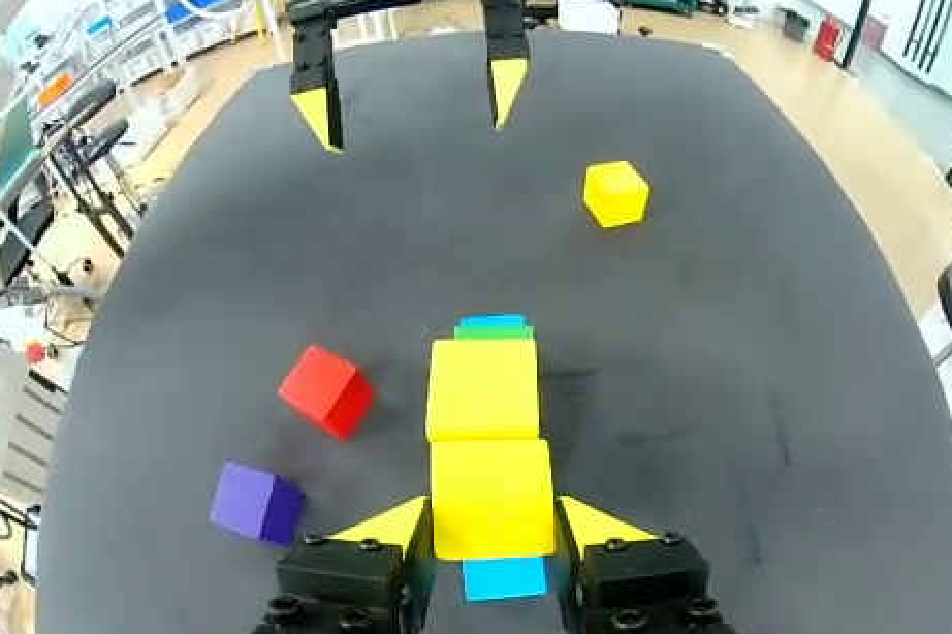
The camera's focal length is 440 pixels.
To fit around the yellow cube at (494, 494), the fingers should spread 2.9 centimetres.
